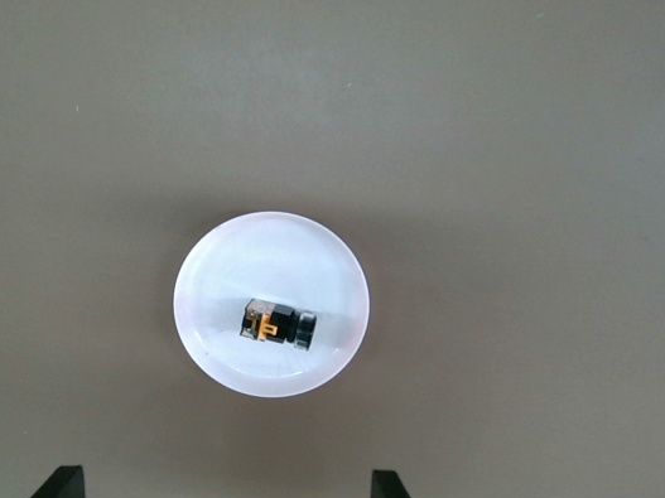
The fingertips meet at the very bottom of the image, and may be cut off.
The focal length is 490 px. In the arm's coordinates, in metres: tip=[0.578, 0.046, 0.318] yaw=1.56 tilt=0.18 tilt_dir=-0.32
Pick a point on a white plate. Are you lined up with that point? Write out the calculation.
White plate: pixel (276, 257)
Going straight down, the gripper lands at: (267, 274)
Offset right in the image ≈ 0.009 m
Offset up in the image ≈ 0.016 m
Image right, in the arm's axes = (cos(yaw), sin(yaw)) = (cos(1.56), sin(1.56)) = (0.011, 1.000)
Image up, in the arm's axes = (-sin(yaw), cos(yaw)) = (-1.000, 0.011)
Move = offset right × image right + offset up × image up = 0.009 × (0.011, 1.000) + 0.016 × (-1.000, 0.011) = (-0.016, 0.009) m
New position = tip + move = (0.578, 0.046) + (-0.016, 0.009) = (0.562, 0.055) m
Length of the move = √((-0.016)² + 0.009²) = 0.018 m
Lined up (within 0.02 m)? 0.018 < 0.02, so yes
